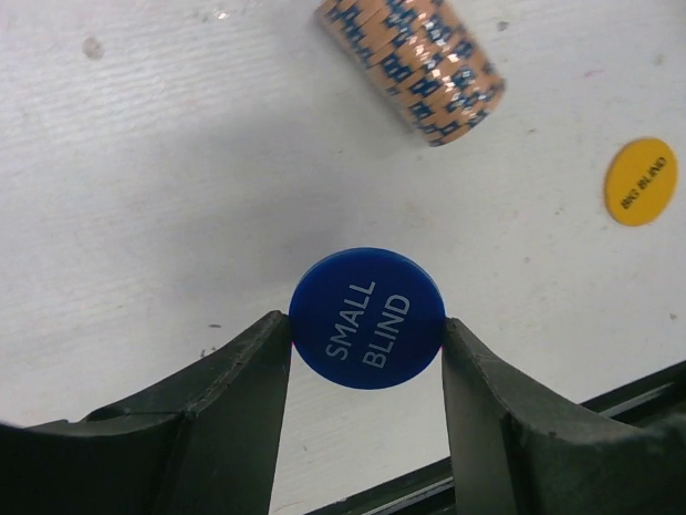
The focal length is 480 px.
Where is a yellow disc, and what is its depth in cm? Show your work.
Pixel: (644, 168)
Opposite edges: (641, 138), (641, 224)
Size in pixels = 224 - 138 = 86 px
Physical size ~ 4.7 cm
Distance = focal length * physical size / size in pixels = 480 * 4.7 / 86 = 26.2 cm
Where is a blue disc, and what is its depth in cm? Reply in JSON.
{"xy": [366, 304], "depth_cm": 14.4}
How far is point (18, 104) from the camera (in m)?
0.169
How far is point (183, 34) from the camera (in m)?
0.178
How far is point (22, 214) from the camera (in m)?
0.179
